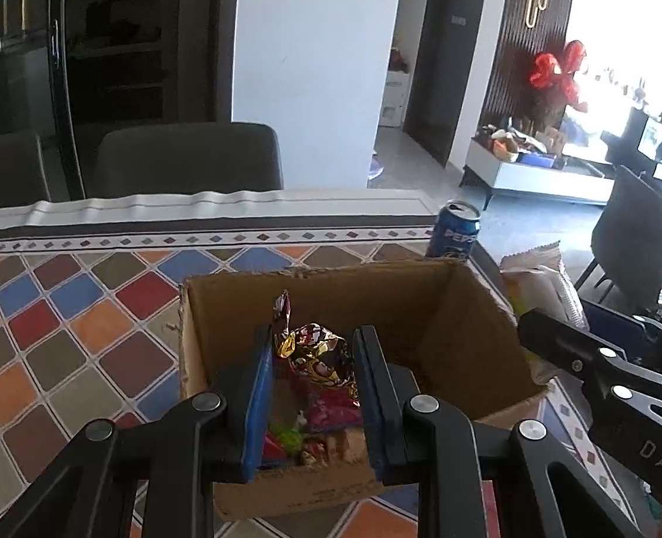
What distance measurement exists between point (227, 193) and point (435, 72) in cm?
314.0

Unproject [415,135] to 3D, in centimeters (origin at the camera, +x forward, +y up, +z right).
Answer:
(342.2, 133.8, 87.3)

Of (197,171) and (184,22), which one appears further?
(184,22)

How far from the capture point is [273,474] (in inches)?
5.99

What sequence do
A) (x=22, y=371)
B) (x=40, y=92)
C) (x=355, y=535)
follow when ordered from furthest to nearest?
(x=40, y=92) → (x=22, y=371) → (x=355, y=535)

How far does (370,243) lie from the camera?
1.886 ft

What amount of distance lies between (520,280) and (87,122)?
3685 millimetres

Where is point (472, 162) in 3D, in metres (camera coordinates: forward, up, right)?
(2.369, 0.744, 1.023)

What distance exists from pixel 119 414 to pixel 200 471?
1.025ft

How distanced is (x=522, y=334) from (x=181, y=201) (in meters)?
0.592

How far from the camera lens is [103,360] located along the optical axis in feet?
1.095

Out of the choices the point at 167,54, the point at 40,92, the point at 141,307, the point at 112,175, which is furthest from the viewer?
the point at 40,92

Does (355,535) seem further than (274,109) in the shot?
No

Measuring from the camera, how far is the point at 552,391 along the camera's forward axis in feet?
1.245

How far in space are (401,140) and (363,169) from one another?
6.256 feet

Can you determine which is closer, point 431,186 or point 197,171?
point 197,171

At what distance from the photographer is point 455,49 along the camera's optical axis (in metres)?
2.611

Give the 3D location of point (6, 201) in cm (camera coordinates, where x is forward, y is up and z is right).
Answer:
(56.6, 13.9, -74.0)

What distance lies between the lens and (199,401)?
8.0 cm

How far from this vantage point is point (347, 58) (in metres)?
1.201

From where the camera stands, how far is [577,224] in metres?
2.430

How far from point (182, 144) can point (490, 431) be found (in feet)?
2.240

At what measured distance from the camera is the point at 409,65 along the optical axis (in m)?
3.129
